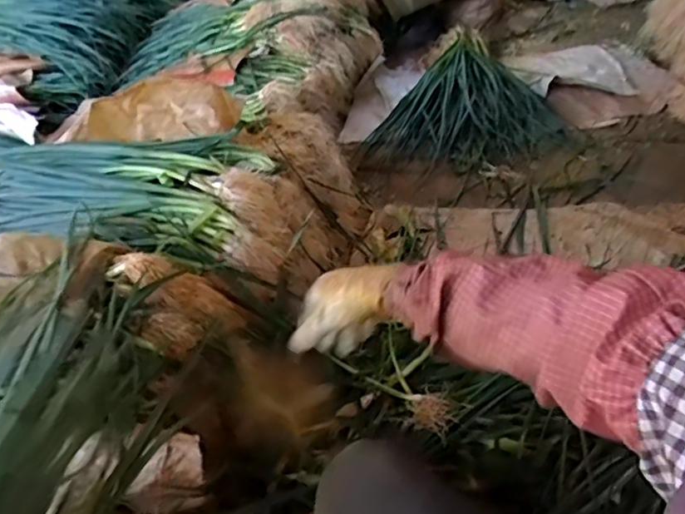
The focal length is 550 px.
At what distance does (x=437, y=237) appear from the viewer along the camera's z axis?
4.389 feet

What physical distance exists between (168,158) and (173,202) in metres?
0.110

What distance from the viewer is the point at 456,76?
1796 mm

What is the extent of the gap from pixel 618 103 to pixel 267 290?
1466 millimetres

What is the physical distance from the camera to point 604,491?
63.6 centimetres

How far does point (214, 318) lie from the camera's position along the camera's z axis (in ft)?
2.582

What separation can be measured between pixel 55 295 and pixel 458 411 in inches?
21.99

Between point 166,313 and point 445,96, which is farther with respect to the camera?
point 445,96

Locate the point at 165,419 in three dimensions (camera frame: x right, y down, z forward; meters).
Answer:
(-0.199, 0.183, 0.635)

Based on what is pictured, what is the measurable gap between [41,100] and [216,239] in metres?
1.418

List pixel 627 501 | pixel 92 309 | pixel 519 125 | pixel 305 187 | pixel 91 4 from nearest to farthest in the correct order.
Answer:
1. pixel 627 501
2. pixel 92 309
3. pixel 305 187
4. pixel 519 125
5. pixel 91 4

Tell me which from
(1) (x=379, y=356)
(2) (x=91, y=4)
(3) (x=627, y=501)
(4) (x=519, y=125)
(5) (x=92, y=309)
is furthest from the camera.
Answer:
(2) (x=91, y=4)

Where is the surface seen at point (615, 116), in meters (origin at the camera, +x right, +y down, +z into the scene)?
(0.878, -0.450, 1.739)

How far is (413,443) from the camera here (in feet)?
2.611

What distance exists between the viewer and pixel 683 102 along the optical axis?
1.687 m

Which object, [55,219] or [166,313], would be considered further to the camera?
[55,219]

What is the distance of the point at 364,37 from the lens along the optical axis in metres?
1.913

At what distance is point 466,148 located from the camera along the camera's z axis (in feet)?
5.464

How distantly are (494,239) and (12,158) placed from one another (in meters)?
1.025

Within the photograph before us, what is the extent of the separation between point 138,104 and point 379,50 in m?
1.069

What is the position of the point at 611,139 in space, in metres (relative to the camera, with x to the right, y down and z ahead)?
(0.806, -0.352, 1.620)

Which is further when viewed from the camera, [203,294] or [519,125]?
[519,125]

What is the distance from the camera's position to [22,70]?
1937mm
